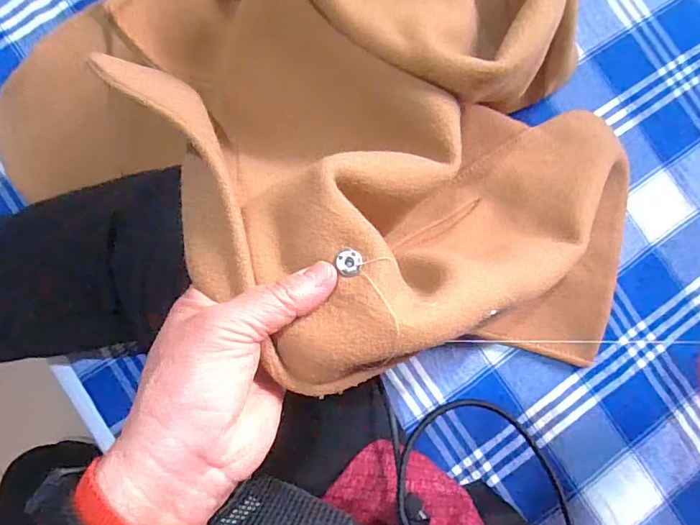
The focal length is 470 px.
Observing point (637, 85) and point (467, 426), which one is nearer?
point (467, 426)

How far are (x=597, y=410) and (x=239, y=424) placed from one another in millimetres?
408

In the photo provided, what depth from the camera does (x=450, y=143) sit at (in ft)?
0.995

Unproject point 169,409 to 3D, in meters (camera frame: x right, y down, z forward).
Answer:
(-0.072, 0.059, 0.186)

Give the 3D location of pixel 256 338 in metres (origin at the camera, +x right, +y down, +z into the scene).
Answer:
(-0.041, 0.034, 0.206)

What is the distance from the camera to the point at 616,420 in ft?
1.546

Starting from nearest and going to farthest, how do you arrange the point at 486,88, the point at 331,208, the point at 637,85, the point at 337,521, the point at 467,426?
the point at 331,208 → the point at 337,521 → the point at 486,88 → the point at 467,426 → the point at 637,85

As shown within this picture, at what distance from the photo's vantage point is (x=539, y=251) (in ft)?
1.165

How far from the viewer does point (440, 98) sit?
0.305 metres

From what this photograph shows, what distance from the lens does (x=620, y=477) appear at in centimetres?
46.2

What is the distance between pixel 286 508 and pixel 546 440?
28.9 centimetres

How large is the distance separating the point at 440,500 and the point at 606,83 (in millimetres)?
466

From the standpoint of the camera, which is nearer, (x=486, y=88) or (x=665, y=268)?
(x=486, y=88)

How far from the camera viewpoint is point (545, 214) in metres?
0.414

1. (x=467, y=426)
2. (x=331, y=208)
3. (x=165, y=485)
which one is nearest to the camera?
(x=165, y=485)

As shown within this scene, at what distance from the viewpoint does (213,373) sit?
192mm

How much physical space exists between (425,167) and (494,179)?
0.196 m

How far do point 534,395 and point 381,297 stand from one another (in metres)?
0.315

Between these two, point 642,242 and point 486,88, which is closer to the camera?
point 486,88

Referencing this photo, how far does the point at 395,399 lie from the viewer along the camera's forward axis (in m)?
0.455

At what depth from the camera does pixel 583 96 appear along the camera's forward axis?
0.508 m

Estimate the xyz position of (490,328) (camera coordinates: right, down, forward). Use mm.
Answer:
(138, 64, 456)

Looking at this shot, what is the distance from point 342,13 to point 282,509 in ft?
1.017
